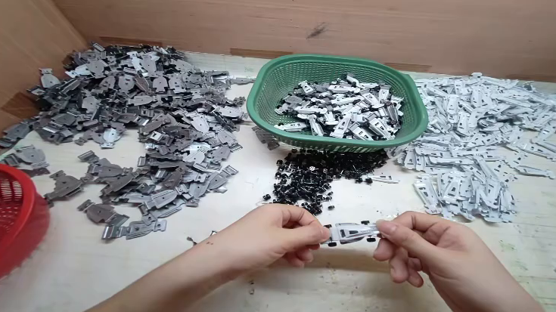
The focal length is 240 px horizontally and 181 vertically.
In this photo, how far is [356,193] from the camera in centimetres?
34.5

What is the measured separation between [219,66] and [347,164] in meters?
0.373

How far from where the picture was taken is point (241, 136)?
0.407 meters

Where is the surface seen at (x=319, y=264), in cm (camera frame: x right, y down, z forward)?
(4.9, 16.4, 29.7)

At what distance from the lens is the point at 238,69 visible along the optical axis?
19.28 inches

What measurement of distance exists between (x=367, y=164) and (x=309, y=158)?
0.089 m

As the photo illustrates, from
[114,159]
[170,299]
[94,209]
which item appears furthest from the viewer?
[114,159]

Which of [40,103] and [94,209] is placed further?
[40,103]

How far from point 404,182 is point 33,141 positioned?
1.911 ft

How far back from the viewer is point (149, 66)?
0.418m

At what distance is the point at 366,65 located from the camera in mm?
430

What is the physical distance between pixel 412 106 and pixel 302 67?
0.232 metres

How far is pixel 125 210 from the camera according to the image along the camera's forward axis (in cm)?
33.7

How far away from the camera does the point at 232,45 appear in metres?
0.434

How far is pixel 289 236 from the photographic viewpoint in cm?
22.0

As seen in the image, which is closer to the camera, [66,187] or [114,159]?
[66,187]

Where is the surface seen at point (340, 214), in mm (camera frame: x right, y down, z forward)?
(84, 103, 332)

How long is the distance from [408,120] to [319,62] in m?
0.228

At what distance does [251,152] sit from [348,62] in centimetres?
29.9

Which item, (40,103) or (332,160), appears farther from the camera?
(40,103)

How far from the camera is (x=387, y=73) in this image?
41.8cm

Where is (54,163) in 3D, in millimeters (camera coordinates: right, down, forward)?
(-336, 12, 383)

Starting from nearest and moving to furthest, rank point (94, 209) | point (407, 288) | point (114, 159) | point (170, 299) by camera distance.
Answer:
1. point (170, 299)
2. point (407, 288)
3. point (94, 209)
4. point (114, 159)
